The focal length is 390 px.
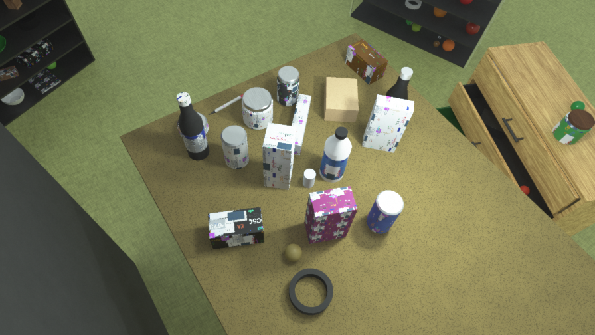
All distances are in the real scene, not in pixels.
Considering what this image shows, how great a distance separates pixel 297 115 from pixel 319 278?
46.5cm

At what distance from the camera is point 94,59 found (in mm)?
2407

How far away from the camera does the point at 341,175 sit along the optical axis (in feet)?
3.540

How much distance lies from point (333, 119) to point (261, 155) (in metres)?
0.249

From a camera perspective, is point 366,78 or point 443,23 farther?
point 443,23

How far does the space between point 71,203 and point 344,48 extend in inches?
39.55

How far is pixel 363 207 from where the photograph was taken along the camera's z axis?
41.65 inches

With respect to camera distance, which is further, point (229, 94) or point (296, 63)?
point (296, 63)

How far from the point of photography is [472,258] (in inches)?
39.37

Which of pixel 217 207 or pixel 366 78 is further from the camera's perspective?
pixel 366 78

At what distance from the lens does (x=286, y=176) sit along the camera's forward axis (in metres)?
1.010

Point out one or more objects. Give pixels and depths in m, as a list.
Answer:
- can [235,147]: 1.000 m
- box [387,123]: 1.051 m
- cylinder [309,178]: 1.036 m
- pen [227,104]: 1.203 m

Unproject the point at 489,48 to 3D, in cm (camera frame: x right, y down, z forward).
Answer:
(77.0, -47.5, 158.1)

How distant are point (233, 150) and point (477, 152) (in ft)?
2.346

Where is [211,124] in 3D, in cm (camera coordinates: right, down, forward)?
(-25.5, -12.7, 117.2)

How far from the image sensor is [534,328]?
0.920 meters

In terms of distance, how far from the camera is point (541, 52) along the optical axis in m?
1.589

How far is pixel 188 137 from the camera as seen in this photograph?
39.86 inches
